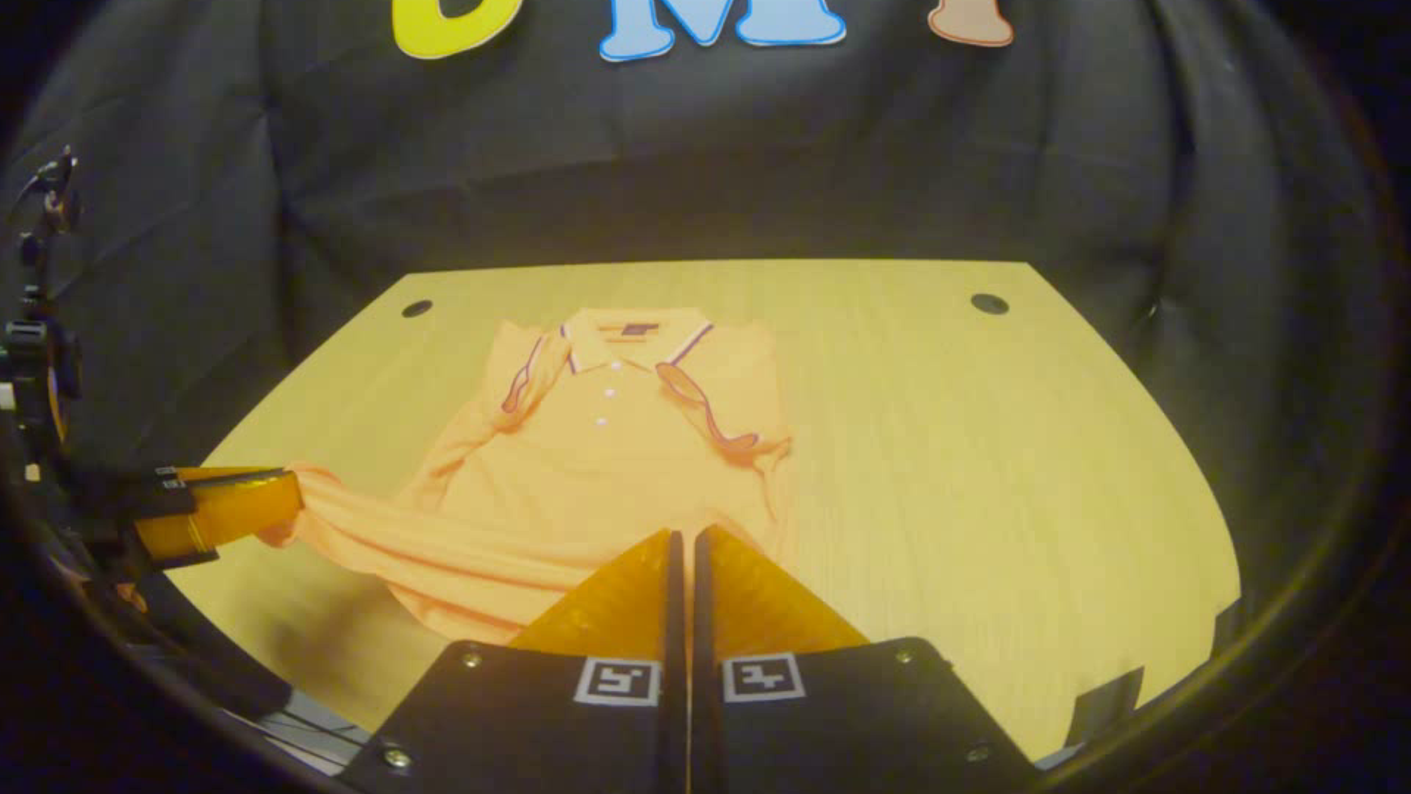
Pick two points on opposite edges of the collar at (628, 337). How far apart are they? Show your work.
Real size ≈ 15.1 cm
Opposite edges: (570, 341), (703, 333)
Size in the image = √((703 − 570)² + (341 − 333)²) = 133 px
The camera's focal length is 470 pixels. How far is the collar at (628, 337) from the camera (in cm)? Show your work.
Depth = focal length × real size / size in the image = 470 × 15.1 / 133 = 53.4 cm
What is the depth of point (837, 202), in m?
0.630
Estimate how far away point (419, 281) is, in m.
0.751
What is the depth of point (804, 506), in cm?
31.3
